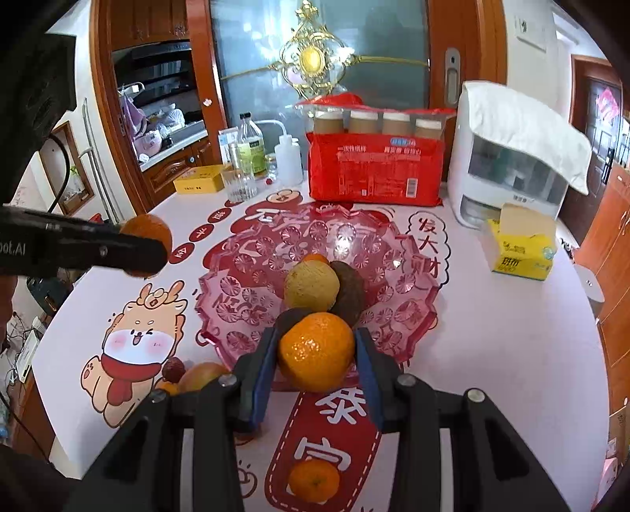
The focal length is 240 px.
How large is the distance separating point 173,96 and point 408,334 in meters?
2.447

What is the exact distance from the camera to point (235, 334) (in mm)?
241

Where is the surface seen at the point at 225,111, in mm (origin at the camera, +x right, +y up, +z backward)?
(-289, 508, -604)

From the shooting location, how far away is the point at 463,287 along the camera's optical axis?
1.045 ft

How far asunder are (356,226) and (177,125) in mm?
1719

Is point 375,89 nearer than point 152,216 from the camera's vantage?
No

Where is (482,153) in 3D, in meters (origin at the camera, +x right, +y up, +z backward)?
(0.290, 0.204, -0.307)

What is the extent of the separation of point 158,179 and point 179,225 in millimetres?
1083

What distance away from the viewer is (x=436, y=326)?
0.280m

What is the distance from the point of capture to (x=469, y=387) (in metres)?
0.215

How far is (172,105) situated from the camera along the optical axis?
123.1 cm

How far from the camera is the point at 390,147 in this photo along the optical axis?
1.311 ft

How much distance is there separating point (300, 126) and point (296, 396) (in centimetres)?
65.8

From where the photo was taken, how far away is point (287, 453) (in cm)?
18.9

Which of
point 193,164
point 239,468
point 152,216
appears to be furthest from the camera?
point 193,164

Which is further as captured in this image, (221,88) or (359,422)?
(221,88)

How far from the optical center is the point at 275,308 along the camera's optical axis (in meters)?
0.317

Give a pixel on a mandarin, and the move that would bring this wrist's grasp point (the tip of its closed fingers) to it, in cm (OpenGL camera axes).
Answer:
(315, 351), offset (-0.1, 0.1, 2.7)

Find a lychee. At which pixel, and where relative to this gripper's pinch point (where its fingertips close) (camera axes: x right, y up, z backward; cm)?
(174,369), offset (-16.9, -8.0, -10.4)

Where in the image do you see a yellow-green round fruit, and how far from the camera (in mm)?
(311, 286), 249 mm
